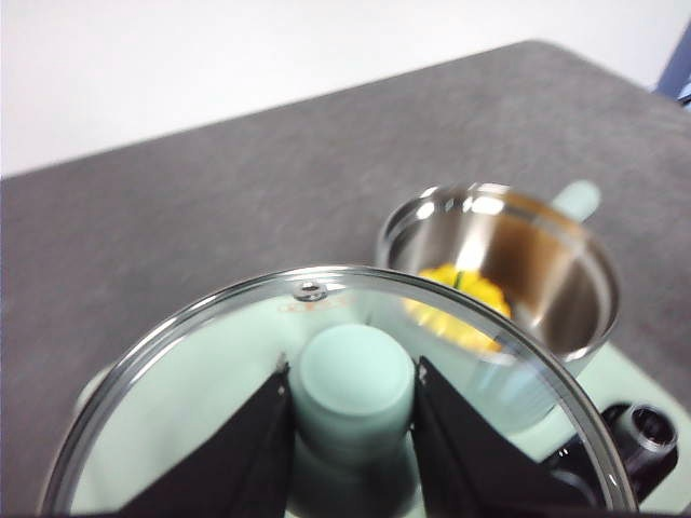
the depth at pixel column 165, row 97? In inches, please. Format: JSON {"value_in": 24.2}
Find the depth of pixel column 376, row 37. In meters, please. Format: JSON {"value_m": 0.743}
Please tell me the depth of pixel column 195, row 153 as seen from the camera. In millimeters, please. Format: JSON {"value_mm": 624}
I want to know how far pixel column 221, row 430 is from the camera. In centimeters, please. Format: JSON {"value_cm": 8.7}
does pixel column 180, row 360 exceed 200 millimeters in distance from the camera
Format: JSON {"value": false}
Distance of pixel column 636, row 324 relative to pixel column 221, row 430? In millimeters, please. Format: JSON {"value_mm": 491}
